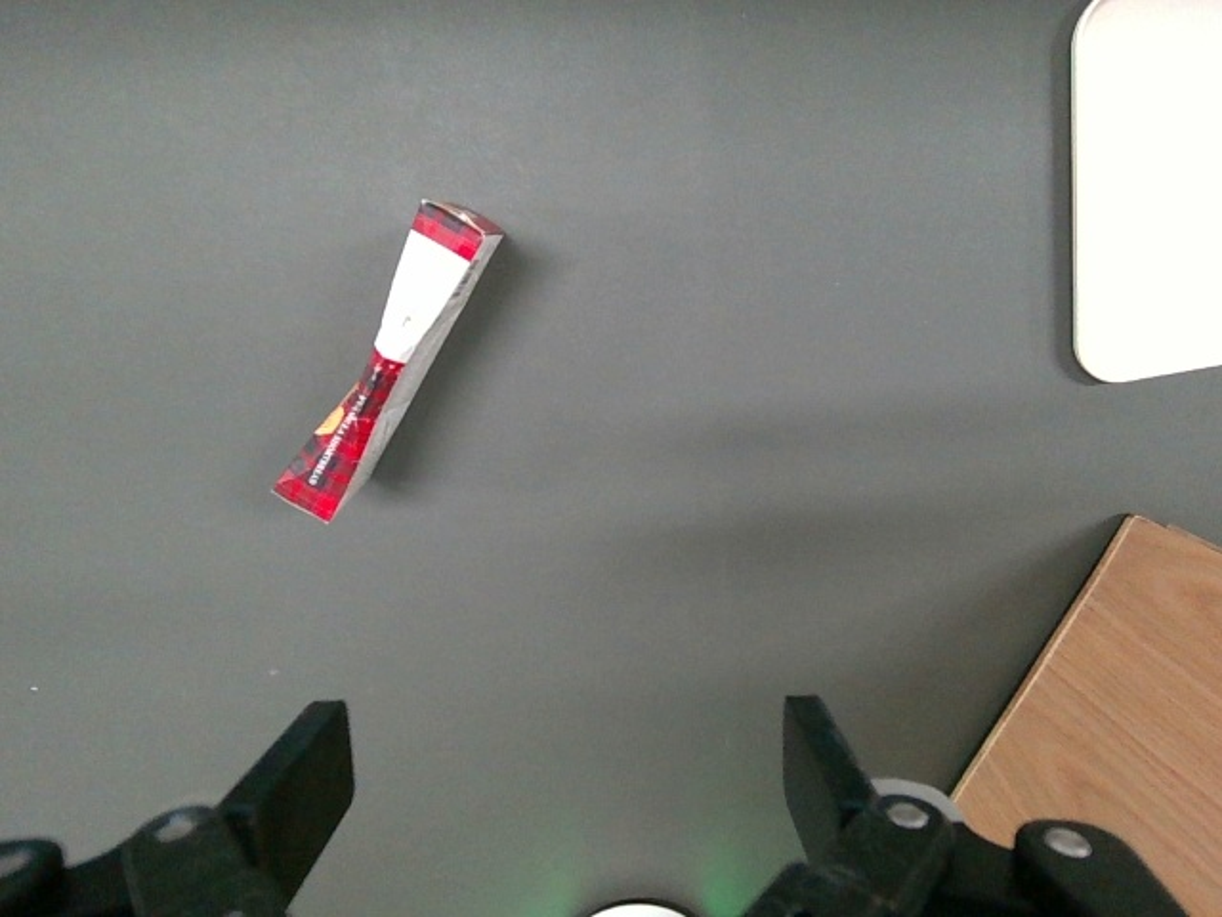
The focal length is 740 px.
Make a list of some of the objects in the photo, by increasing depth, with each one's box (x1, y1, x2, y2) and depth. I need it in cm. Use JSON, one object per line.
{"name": "red plaid snack packet", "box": [273, 201, 504, 522], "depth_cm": 42.7}
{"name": "white plastic tray", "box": [1073, 0, 1222, 382], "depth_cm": 49.3}
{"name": "brown wooden board", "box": [955, 518, 1222, 915], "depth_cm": 52.2}

